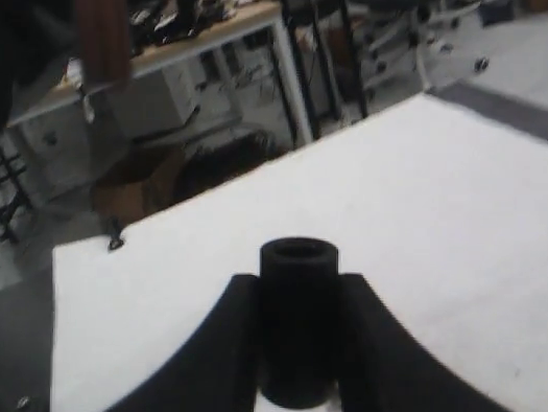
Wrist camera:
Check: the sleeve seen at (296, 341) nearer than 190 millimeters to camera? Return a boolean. True
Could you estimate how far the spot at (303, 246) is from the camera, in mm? 113 millimeters
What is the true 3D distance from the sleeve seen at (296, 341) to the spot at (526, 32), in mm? 3239 millimeters
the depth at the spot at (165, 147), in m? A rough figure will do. 2.35 meters
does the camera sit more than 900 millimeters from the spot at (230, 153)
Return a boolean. True
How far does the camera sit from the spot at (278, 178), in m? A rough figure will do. 0.74 meters
